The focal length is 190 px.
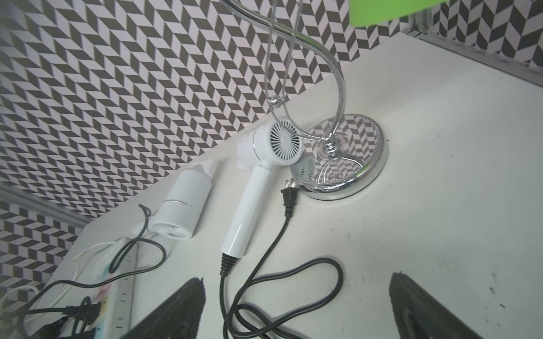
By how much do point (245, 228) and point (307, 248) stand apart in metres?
0.087

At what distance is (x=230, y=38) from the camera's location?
42.0 cm

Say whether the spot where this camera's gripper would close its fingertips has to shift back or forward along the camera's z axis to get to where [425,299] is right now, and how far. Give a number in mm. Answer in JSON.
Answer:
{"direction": "back", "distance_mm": 25}

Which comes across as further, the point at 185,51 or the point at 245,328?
the point at 185,51

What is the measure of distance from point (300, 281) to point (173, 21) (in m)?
0.504

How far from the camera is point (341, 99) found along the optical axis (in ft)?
0.770

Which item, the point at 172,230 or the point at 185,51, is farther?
the point at 185,51

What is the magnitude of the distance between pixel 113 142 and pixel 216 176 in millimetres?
357

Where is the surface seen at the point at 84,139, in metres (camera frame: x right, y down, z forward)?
(-0.527, -0.089, 0.508)

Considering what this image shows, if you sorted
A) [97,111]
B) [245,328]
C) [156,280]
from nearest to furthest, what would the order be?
[245,328] < [156,280] < [97,111]

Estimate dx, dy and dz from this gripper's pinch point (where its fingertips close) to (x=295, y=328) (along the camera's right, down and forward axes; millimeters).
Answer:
(10, 88, 90)

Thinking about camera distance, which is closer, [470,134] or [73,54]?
[470,134]

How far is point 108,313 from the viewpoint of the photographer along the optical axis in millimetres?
291

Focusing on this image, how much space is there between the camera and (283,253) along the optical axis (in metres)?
0.236

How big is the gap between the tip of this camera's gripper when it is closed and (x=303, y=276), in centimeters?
12.9

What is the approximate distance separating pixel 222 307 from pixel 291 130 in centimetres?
23.2

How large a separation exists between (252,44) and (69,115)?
0.476 metres

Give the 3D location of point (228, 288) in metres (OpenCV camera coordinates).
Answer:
(-0.068, 0.136, 0.245)

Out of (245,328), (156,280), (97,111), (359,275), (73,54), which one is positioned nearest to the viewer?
(359,275)

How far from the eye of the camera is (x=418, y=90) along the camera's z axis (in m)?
0.288

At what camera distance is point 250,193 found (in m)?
0.266

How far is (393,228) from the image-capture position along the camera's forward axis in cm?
19.6

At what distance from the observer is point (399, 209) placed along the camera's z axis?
20.4 cm

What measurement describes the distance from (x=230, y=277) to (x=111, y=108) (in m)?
0.503

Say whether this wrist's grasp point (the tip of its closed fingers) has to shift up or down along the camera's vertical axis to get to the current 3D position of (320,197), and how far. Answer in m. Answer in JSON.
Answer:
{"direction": "up", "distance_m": 0.024}

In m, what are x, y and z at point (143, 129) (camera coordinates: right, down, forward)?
(-0.373, -0.116, 0.513)

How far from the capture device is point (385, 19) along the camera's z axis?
0.112 meters
